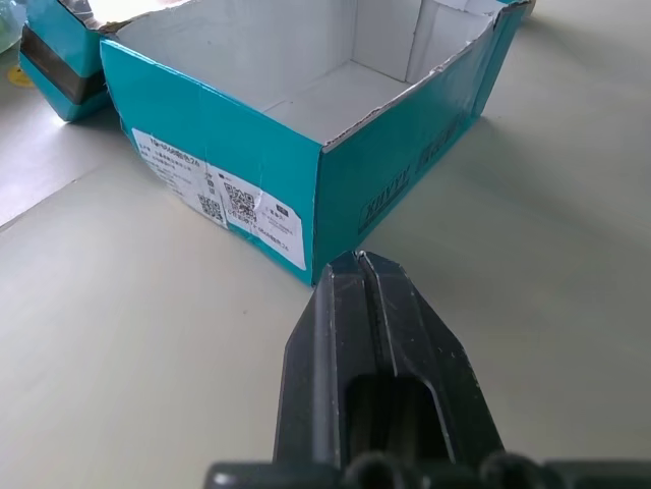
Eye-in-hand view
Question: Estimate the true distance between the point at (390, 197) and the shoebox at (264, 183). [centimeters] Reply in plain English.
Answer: 7.7 cm or so.

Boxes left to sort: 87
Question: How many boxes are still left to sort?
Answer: 87 boxes

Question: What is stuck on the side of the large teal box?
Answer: A white printed label with QR codes is stuck on its side.

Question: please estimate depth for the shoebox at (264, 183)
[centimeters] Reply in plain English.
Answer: It's roughly 16.0 cm from the lens.

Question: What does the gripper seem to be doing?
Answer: It seems to be positioned near a teal cardboard box, perhaps to handle the box or something that goes in it.

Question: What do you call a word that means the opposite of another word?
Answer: An antonym

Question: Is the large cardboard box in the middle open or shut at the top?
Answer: It is open at the top, with its inside visible.

